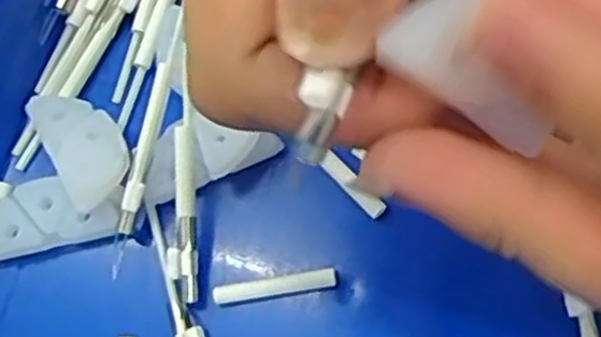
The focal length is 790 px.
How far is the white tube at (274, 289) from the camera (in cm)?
21.8
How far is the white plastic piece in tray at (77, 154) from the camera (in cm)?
22.2
